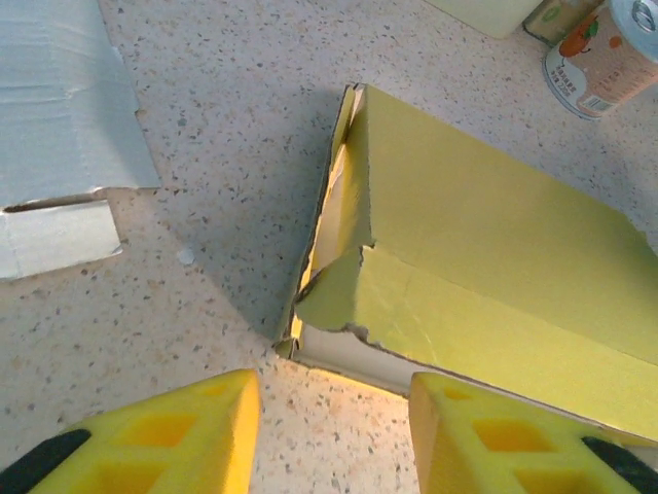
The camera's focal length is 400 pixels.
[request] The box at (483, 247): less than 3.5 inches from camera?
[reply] no
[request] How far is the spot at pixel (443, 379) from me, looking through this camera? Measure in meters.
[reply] 0.083 meters
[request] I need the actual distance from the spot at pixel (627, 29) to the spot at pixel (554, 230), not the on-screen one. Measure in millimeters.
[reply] 208 millimeters
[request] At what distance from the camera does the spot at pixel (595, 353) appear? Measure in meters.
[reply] 0.137 meters
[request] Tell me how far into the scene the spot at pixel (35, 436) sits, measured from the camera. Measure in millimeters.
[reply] 138 millimeters
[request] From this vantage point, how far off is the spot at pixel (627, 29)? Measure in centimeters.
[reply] 28.4 centimeters
